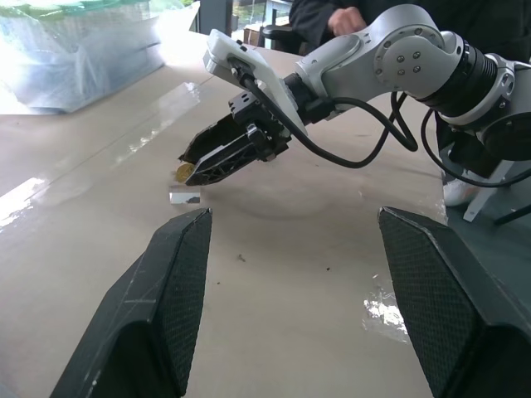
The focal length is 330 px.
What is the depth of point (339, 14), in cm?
81.8
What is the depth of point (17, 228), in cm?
26.7
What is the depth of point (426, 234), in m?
0.075
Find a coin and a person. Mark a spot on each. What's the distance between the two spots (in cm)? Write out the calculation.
Coin: pixel (184, 172), depth ≈ 29.5 cm
Person: pixel (333, 16), depth ≈ 83.1 cm
Offset in the image plane ≈ 50.0 cm
Depth offset = 83.1 − 29.5 = 53.6 cm
Total distance = √(offset in the image plane² + depth offset²) = √(50.0² + 53.6²) = 73.3 cm
